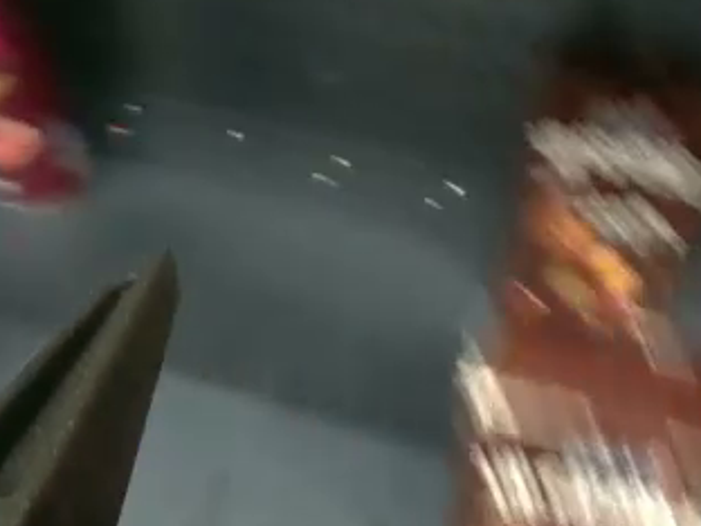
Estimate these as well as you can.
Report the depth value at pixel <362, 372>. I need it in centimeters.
38.7 centimeters.

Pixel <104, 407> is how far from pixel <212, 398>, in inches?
11.4 inches.

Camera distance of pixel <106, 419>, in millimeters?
95 millimeters.

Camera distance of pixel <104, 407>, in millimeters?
94 millimeters.

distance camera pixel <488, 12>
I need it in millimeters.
361 millimeters.

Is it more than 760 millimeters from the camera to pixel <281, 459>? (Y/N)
N.

